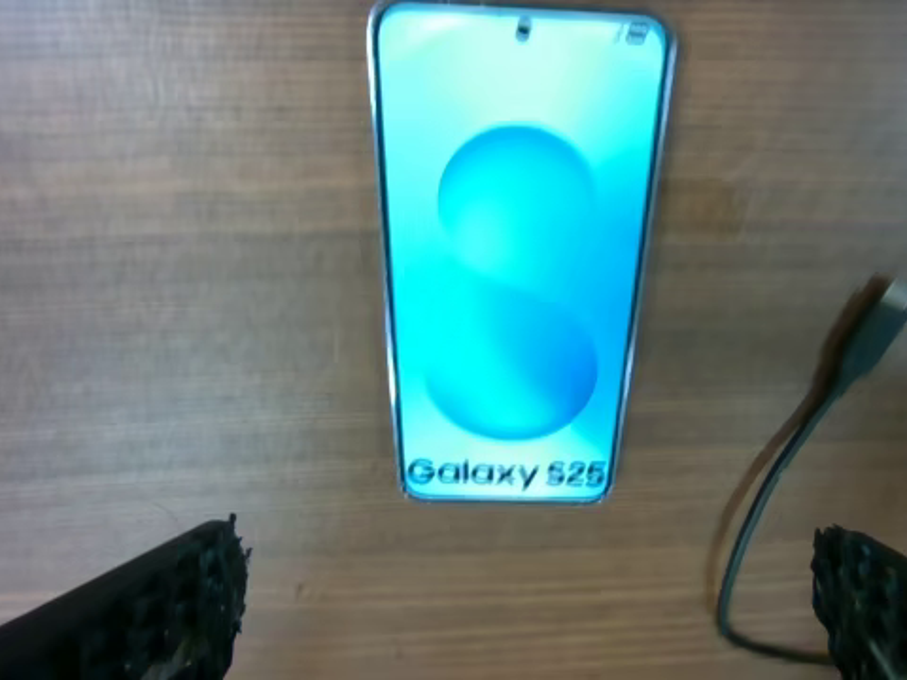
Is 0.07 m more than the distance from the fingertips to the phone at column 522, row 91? no
